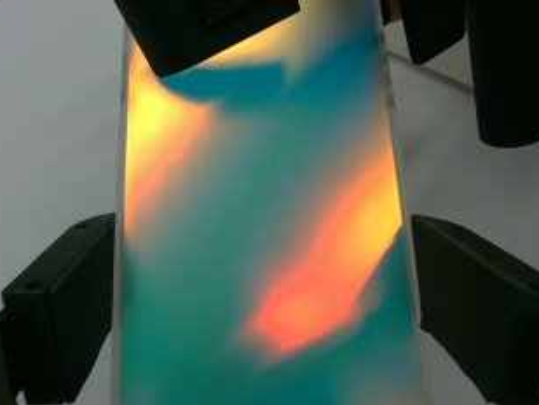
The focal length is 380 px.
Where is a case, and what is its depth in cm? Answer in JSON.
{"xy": [264, 262], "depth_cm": 8.6}
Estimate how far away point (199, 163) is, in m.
0.090
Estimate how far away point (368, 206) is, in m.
0.086
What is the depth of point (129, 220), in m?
0.087
